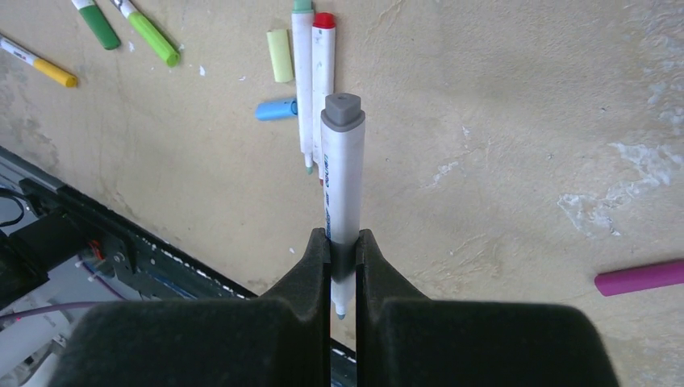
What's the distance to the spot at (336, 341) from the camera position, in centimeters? 36.4cm
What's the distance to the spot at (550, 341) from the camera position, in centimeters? 3.2cm
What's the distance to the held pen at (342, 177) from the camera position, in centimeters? 10.5cm
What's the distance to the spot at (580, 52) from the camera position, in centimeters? 15.6cm
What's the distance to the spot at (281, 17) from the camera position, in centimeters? 20.8cm
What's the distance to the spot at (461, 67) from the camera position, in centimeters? 18.0cm
